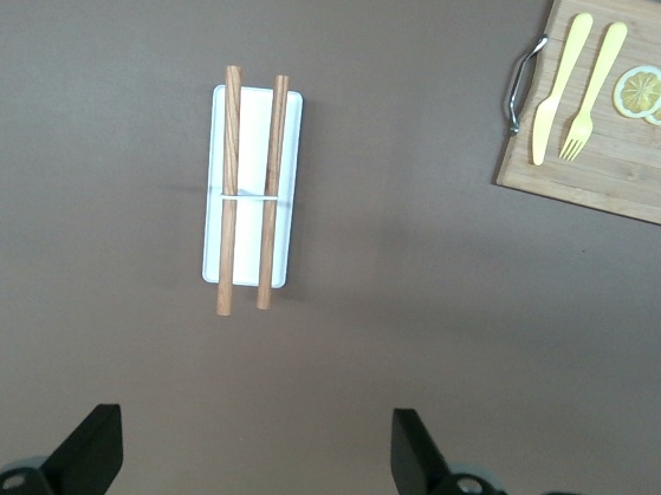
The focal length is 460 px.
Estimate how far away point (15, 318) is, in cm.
59.6
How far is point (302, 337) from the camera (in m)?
0.61
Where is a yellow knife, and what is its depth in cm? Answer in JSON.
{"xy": [583, 20], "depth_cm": 52.7}
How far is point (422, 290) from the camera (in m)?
0.61
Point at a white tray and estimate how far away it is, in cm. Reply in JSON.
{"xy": [254, 99], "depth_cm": 53.7}
